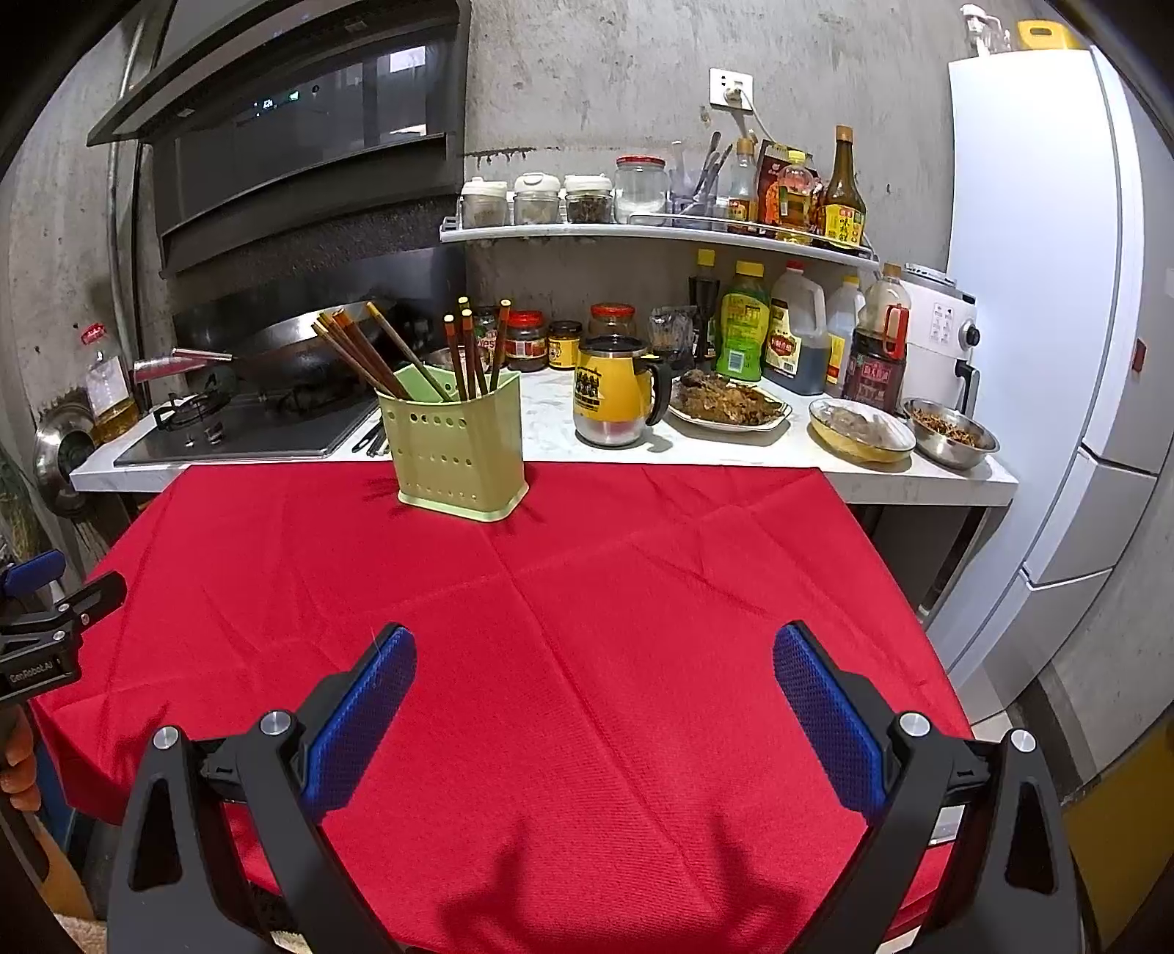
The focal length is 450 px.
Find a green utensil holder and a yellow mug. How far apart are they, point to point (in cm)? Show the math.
Green utensil holder: at (458, 455), depth: about 41.8 cm
Yellow mug: at (621, 385), depth: about 53.7 cm
Difference in the image plane: about 19.0 cm
Depth difference = 53.7 - 41.8 = 11.9 cm
Distance = sqrt(difference in the image plane^2 + depth difference^2) = sqrt(19.0^2 + 11.9^2) = 22.4 cm
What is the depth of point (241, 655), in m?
0.284
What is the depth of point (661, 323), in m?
0.799
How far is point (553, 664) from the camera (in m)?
0.313
